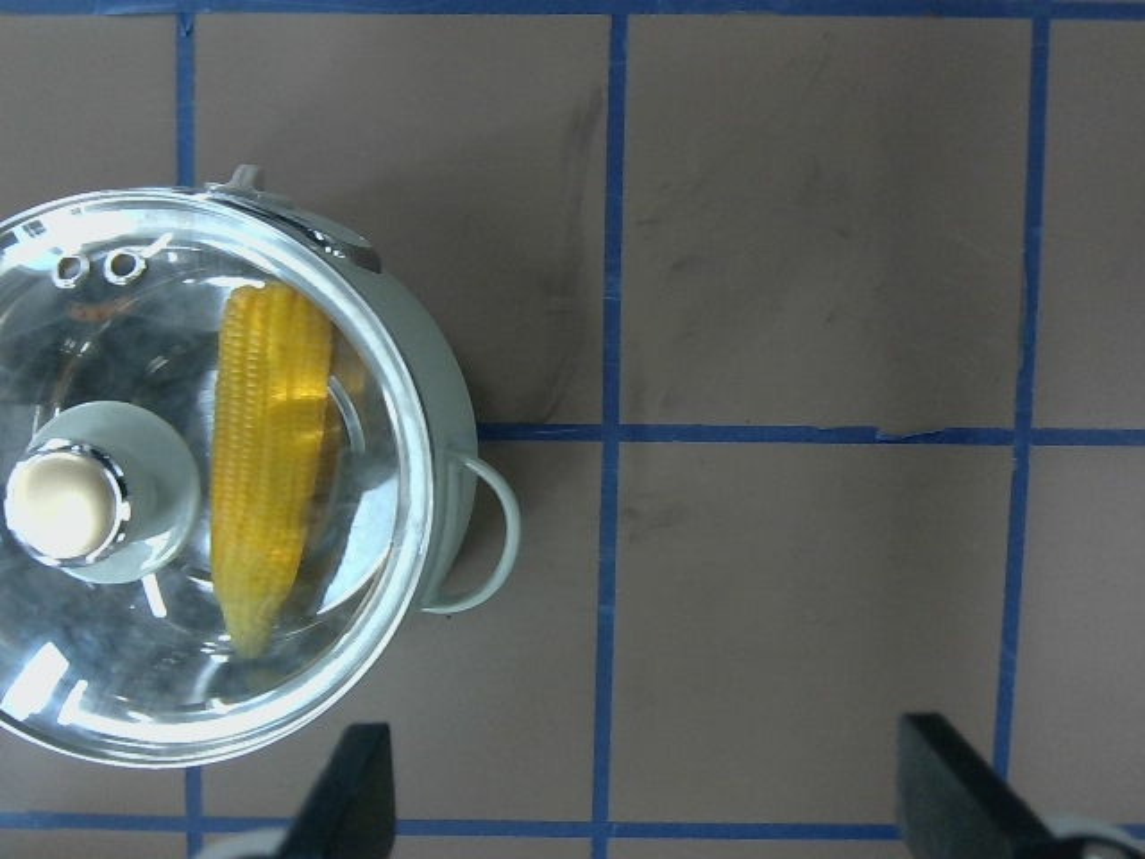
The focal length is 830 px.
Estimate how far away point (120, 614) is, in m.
0.378
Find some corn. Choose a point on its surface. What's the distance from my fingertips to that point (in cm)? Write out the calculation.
Where the fingertips would meet: pixel (639, 735), depth ≈ 16.0 cm
Corn: pixel (276, 339), depth ≈ 35.6 cm
Ahead = object depth − fingertip depth = 35.6 − 16.0 = 19.6 cm
Right of the fingertips ≈ -14.3 cm
Down from the fingertips ≈ -9.7 cm
Straight-line distance = √(ahead² + right² + down²) = √(19.6² + (-14.3)² + (-9.7)²) = 26.1 cm
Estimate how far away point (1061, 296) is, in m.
0.466
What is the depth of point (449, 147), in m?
0.463
